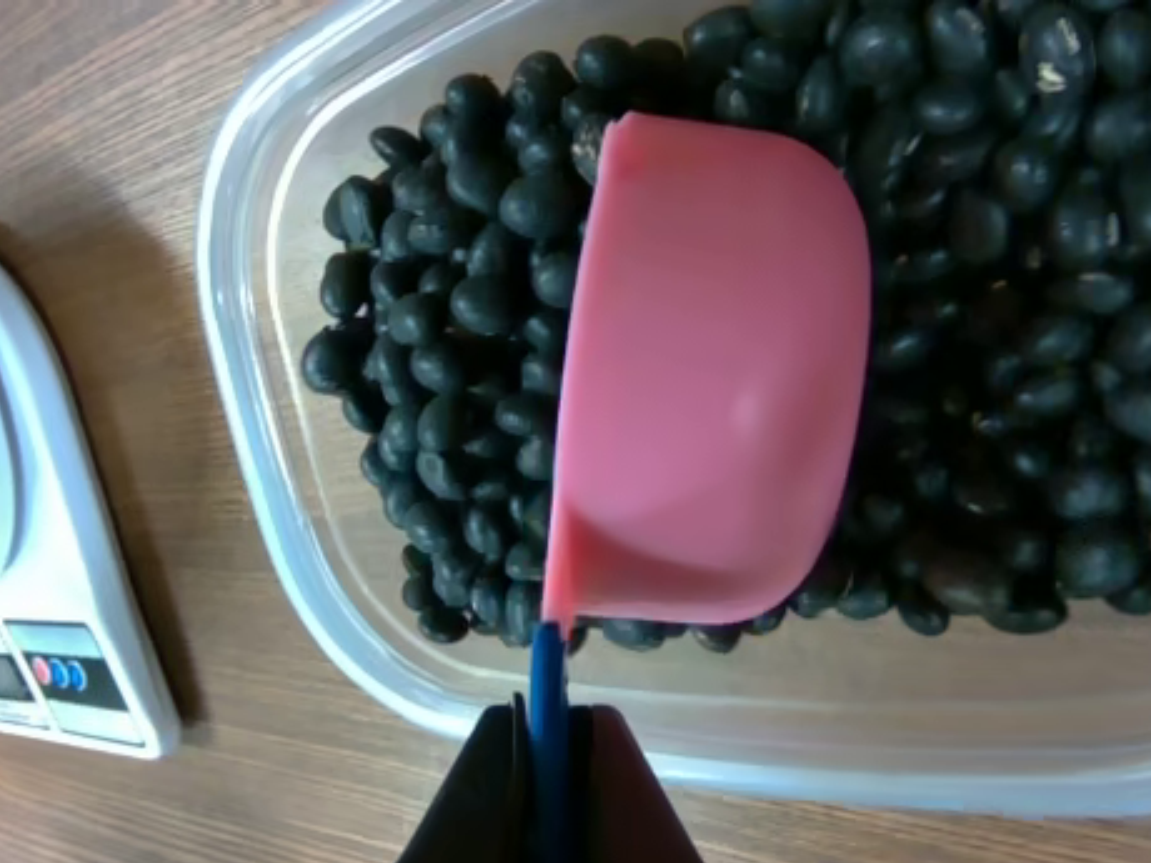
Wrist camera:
Prompt: How wide is the pink scoop from the gripper's point of view?
Response: 3.5 centimeters

Prompt: How long is the pink scoop in actual size?
Response: 5.9 centimeters

Prompt: Where along the depth axis is the white scale, counting from the camera?
Response: 31.7 centimeters

Prompt: The pink scoop — depth?
Response: 9.0 centimeters

